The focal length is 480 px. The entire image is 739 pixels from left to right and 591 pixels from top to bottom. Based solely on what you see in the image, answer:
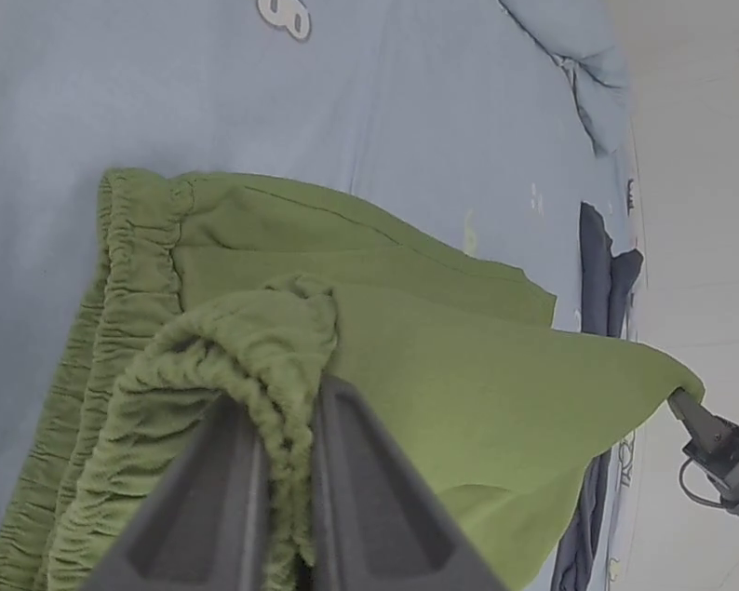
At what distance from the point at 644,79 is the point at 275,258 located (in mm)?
1414

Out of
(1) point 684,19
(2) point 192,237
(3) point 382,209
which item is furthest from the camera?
(1) point 684,19

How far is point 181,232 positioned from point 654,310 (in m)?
1.161

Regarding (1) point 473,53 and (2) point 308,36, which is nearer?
(2) point 308,36

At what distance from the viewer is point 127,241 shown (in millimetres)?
147

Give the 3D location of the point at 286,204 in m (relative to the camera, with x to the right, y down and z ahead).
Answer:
(-0.036, -0.040, 0.209)

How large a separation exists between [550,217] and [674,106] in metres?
0.902

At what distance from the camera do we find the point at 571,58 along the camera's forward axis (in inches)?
28.41

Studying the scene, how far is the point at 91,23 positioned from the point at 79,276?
0.308 feet

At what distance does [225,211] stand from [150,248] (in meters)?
0.038

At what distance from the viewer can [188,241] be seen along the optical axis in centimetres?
16.9

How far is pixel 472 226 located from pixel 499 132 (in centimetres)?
13.0

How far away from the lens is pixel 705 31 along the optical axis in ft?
3.709

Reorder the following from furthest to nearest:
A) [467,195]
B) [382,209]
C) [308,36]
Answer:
[467,195], [382,209], [308,36]

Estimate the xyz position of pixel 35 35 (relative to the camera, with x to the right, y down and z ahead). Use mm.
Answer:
(-113, -82, 120)

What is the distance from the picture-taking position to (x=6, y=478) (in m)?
0.128

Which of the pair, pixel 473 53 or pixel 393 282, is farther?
pixel 473 53

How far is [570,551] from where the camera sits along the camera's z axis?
2.133 feet

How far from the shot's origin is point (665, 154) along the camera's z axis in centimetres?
113.7

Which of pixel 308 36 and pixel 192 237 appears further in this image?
pixel 308 36

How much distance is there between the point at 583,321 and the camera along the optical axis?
27.51 inches

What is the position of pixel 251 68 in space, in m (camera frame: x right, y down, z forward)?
(-0.054, -0.105, 0.203)

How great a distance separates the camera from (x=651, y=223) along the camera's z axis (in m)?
1.127
